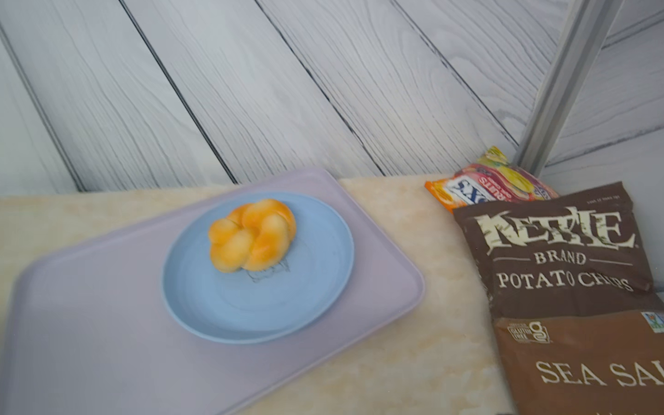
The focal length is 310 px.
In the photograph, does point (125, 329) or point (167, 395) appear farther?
point (125, 329)

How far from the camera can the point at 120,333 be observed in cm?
28.3

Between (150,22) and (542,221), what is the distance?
19.20 inches

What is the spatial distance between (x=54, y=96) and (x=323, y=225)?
1.250ft

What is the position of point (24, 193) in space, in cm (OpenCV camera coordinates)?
(-45.4, -1.7, 47.2)

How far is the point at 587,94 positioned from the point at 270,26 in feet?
1.251

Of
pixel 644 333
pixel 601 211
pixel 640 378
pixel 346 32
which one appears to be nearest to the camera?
pixel 640 378

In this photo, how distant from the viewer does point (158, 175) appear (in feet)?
1.541

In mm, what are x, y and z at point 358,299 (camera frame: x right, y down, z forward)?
(27, 86, 298)

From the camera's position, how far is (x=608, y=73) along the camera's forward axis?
352 millimetres

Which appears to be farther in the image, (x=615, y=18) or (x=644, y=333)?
(x=615, y=18)

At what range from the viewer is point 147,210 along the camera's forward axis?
41.8 cm

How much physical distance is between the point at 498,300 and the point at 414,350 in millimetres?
88

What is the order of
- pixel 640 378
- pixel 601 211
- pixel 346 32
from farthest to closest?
pixel 346 32, pixel 601 211, pixel 640 378

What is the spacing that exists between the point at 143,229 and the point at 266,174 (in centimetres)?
17.2

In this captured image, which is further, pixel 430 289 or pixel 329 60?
pixel 329 60

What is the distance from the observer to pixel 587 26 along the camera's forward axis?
0.329 metres

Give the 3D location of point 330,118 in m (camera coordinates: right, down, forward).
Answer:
(-0.001, -0.110, 0.436)

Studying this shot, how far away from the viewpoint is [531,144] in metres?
0.416

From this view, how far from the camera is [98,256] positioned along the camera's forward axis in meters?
0.353

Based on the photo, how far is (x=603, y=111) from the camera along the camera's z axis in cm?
36.2

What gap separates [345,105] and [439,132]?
0.452 ft

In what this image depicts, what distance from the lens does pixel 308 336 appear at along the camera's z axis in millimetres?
273
